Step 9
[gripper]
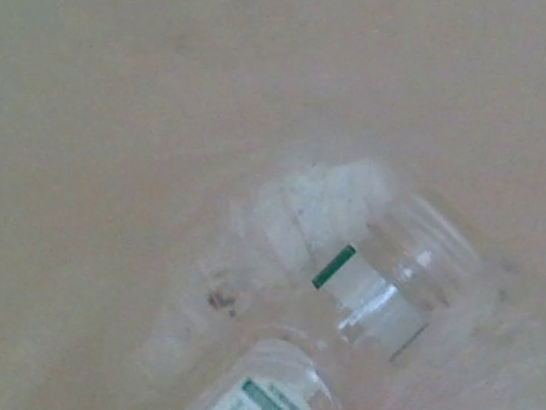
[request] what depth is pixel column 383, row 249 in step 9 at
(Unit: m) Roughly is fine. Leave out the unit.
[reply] 0.23
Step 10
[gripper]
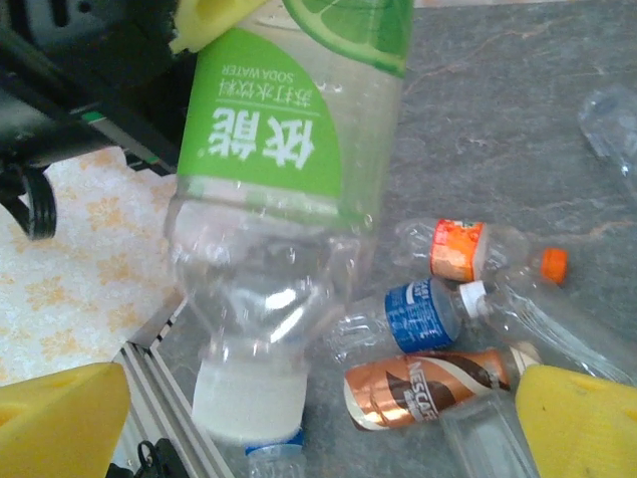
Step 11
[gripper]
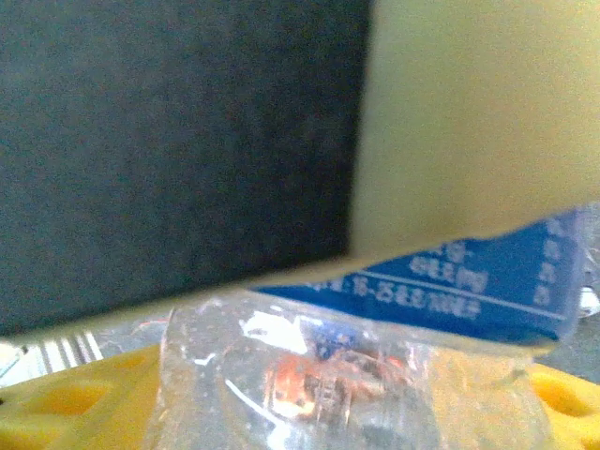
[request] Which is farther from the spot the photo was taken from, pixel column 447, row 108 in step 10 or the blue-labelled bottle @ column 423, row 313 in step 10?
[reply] pixel column 447, row 108 in step 10
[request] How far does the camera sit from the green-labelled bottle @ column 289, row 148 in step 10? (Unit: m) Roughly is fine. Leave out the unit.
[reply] 0.10
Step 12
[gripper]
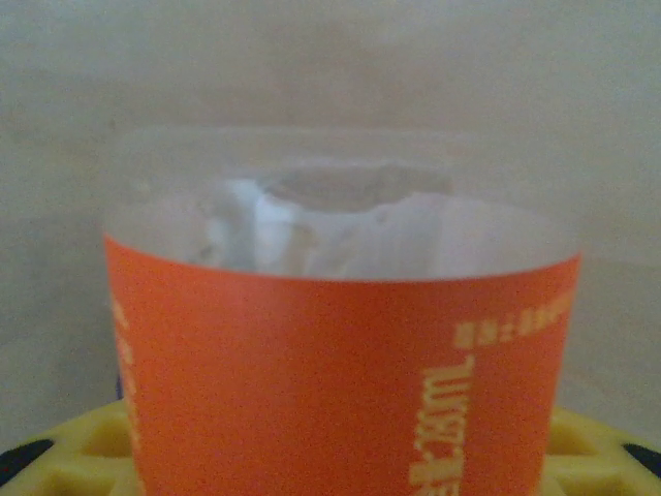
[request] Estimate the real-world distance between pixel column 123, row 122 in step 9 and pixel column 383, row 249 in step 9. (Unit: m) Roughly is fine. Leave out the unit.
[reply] 0.12
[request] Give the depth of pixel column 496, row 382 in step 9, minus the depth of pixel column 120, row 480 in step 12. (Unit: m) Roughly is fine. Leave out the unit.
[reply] 0.17
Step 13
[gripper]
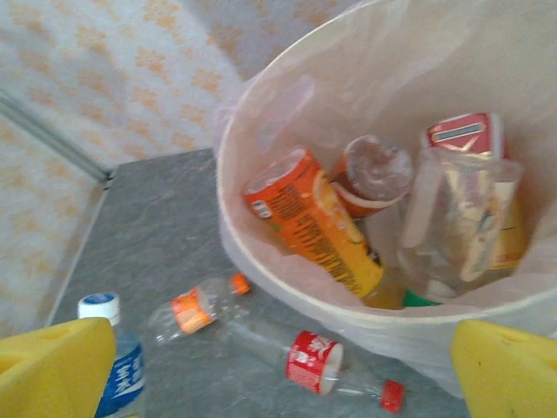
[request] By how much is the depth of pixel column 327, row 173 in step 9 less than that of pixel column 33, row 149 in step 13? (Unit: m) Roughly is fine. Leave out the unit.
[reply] 0.50
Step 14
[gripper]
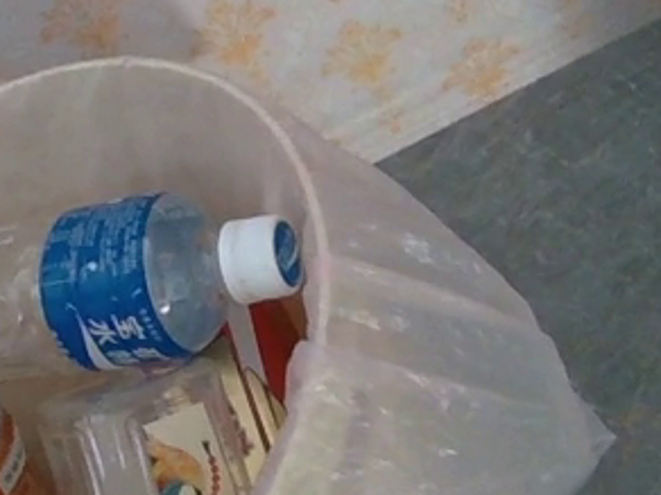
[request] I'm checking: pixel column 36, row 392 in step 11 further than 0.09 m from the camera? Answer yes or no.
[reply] no
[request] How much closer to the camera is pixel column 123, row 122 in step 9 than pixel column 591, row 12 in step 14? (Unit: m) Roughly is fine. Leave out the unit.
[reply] 0.38
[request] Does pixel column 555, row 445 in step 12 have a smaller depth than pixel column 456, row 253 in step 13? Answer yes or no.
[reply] yes
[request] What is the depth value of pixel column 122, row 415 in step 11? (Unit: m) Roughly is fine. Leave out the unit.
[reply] 0.06
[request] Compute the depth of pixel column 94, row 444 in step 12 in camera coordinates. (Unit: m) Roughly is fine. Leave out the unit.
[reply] 0.06
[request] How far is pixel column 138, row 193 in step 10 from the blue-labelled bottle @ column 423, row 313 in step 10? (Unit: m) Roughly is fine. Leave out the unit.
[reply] 0.48
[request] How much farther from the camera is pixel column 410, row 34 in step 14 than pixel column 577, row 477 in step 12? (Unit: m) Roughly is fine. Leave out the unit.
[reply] 0.55
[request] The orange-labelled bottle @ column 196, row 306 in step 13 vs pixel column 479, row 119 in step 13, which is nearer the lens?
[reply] pixel column 479, row 119 in step 13
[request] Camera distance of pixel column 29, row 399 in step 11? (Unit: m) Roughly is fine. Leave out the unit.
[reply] 0.06
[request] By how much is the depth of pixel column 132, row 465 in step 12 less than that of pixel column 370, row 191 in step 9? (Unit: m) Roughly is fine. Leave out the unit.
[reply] 0.18
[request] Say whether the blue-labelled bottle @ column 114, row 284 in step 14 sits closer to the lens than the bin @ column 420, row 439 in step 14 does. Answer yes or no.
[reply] no
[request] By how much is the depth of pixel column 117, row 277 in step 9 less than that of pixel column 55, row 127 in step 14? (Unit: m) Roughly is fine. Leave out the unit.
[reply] 0.11
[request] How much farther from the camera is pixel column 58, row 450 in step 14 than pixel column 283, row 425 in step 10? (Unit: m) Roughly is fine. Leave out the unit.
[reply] 0.20
